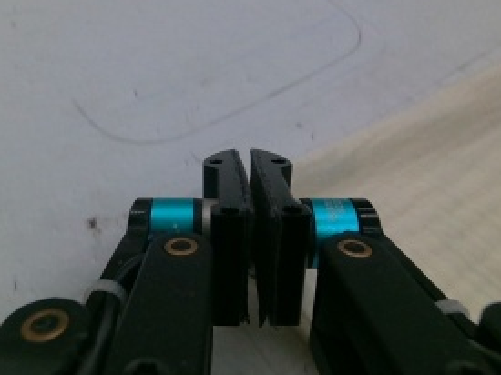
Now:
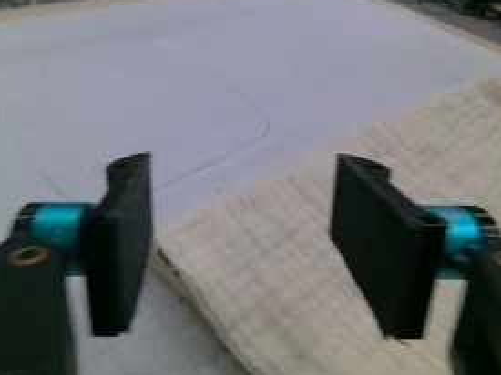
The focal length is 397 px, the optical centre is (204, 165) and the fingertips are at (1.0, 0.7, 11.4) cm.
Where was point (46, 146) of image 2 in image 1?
[75, 62]
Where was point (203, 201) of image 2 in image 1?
[279, 139]
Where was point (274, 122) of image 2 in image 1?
[367, 31]
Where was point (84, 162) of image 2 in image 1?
[124, 84]
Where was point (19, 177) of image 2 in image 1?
[42, 103]
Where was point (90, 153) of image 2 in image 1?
[131, 72]
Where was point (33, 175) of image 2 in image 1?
[60, 101]
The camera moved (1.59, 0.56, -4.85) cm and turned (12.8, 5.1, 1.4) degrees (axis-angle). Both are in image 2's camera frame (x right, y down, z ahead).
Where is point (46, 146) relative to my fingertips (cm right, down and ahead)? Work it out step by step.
Same point in image 1: (75, 62)
Lens distortion: small
Without the rotation = (75, 62) rotated by (-12.8, -5.1, -1.4) degrees = (38, 155)
Parallax in y = 155 - 146 = 9 px, too small to triangulate
Depth: about 21.6 cm
Right of the camera = (x - centre x) * depth / focal length = (46 - 204) * 21.6 / 397 = -8.6 cm
Down from the camera = (y - centre y) * depth / focal length = (146 - 165) * 21.6 / 397 = -1.0 cm
From the fingertips = (right, down, depth) - fingertips = (-8.6, -1.0, 21.6) - (1.0, 0.7, 11.4) = (-9.6, -1.7, 10.2) cm
Between the fingers? no
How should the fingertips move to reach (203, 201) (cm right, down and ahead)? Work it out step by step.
Same point in image 1: (279, 139)
Lens distortion: small
Without the rotation = (279, 139) rotated by (-12.8, -5.1, -1.4) degrees = (244, 227)
Parallax in x = 244 - 203 = 41 px
Pixels from centre = 244 - 204 = 40 px
Depth = (focal length * move right - pixels from centre * move ahead) / parallax = (397 * 1.59 - 40 * (-4.85)) / 41 = (631.23 - (-194)) / 41 = 825.23 / 41 = 20.1 cm
Right of the camera = (x - centre x) * depth / focal length = (203 - 204) * 20.1 / 397 = -0.1 cm
Down from the camera = (y - centre y) * depth / focal length = (201 - 165) * 20.1 / 397 = 1.8 cm
From the fingertips = (right, down, depth) - fingertips = (-0.1, 1.8, 20.1) - (1.0, 0.7, 11.4) = (-1.1, 1.1, 8.7) cm
Between the fingers? no
